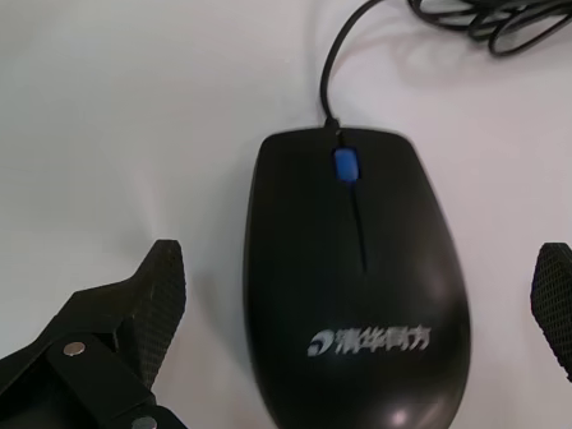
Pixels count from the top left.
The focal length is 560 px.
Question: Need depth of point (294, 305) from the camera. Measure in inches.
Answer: 5.6

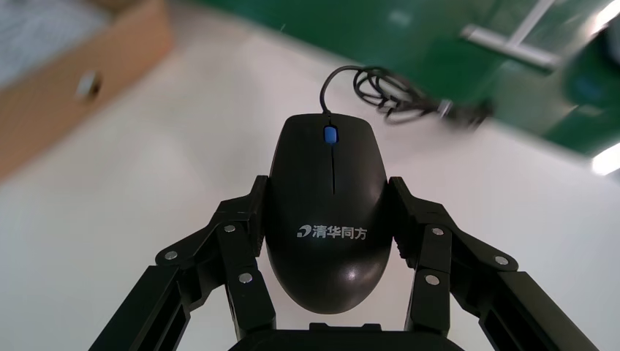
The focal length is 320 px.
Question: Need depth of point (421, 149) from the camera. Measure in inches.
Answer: 11.5

